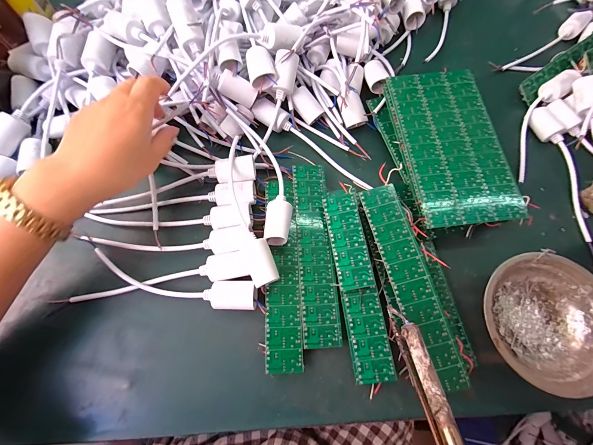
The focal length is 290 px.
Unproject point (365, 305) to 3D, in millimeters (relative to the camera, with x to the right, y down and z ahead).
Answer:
(71, 86, 302)

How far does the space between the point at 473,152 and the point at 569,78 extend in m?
0.201

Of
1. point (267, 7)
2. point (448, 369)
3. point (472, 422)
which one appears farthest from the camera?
point (472, 422)

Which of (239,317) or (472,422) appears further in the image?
(472,422)

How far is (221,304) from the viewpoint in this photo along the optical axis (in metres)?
0.292

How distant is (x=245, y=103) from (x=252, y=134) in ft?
0.121

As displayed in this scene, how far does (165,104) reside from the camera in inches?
13.49

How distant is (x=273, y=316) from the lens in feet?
0.962

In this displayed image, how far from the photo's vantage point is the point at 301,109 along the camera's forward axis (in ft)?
1.226

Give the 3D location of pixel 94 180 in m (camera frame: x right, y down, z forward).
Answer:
(-0.166, -0.034, 0.239)

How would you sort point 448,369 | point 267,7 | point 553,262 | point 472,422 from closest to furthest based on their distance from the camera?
1. point 448,369
2. point 553,262
3. point 267,7
4. point 472,422

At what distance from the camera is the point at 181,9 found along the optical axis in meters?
0.316

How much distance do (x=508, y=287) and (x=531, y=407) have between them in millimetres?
114

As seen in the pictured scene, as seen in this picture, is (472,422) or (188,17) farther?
(472,422)

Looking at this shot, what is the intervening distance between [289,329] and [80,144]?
0.250 meters

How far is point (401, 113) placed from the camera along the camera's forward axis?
1.158 ft

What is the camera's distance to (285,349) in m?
0.283

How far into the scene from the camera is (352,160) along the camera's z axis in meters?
0.377

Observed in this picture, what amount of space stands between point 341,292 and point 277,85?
25.1cm

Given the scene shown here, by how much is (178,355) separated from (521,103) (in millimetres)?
563

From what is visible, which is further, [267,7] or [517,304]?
[267,7]

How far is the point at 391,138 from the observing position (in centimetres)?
37.5

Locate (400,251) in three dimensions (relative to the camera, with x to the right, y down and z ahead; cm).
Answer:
(10.5, 2.9, 29.4)
